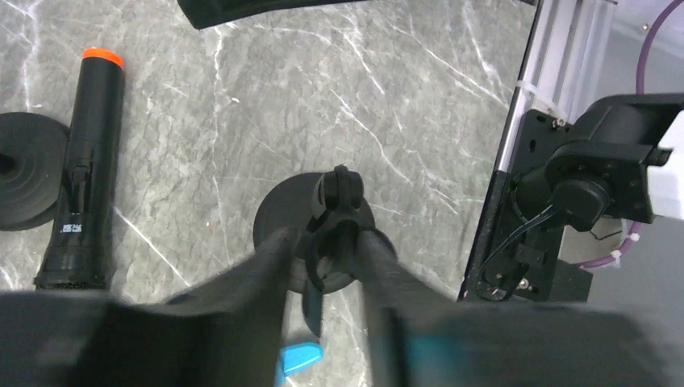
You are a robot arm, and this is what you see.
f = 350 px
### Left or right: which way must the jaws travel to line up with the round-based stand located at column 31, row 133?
left

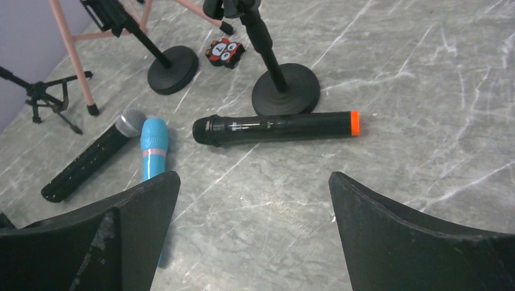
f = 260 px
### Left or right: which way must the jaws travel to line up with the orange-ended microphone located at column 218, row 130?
left

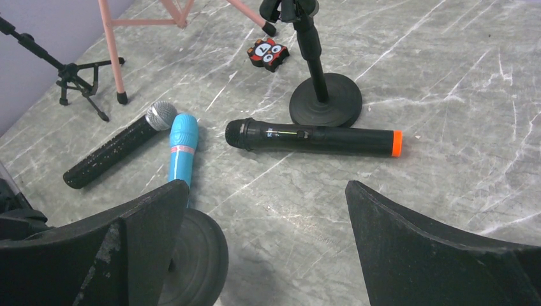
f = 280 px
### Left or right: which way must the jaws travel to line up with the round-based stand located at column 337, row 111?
right

